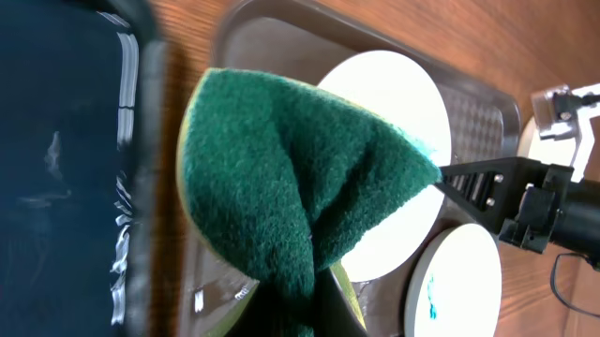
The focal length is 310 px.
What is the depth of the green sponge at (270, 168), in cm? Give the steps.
Real span ≈ 5.8 cm
Opposite edges: (191, 101), (356, 241)
Apparent span = √((356 - 191)² + (241 - 101)²) = 216 px
Distance = focal length × real span / apparent span = 310 × 5.8 / 216 = 8.3 cm
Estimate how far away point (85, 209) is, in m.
0.156
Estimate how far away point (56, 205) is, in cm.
14.9
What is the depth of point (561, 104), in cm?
23.5
